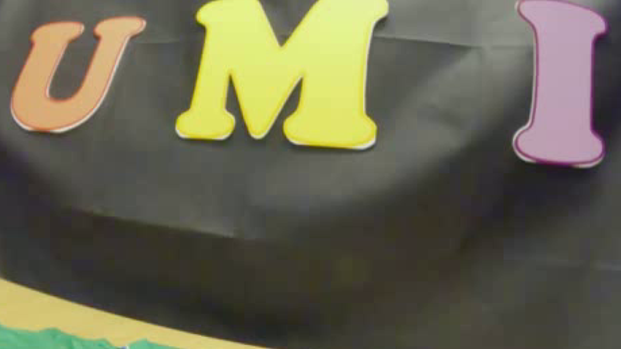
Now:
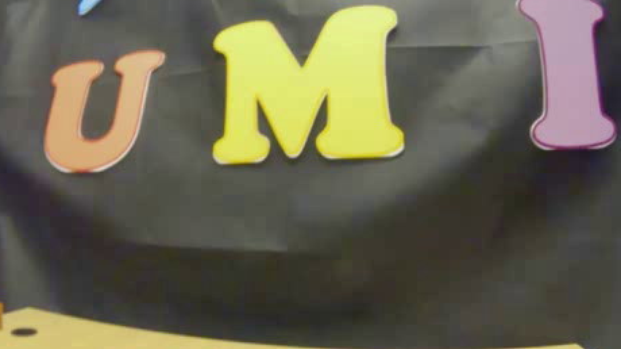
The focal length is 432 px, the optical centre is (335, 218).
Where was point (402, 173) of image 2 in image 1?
[371, 169]
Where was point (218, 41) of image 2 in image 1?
[201, 13]
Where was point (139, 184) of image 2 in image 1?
[97, 150]
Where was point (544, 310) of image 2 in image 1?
[503, 330]
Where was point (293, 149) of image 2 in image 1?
[259, 130]
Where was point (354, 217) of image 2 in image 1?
[311, 209]
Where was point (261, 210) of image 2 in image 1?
[217, 191]
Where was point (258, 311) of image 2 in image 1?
[198, 300]
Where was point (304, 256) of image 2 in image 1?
[253, 245]
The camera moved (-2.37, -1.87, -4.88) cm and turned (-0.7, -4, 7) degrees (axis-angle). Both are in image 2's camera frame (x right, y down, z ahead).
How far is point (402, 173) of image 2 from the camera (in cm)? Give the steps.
Match in image 1: (371, 169)
Lens distortion: too large to triangulate
Estimated depth ≈ 68.2 cm
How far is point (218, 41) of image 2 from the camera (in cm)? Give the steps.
Match in image 1: (201, 13)
Lens distortion: too large to triangulate
Estimated depth ≈ 76.9 cm
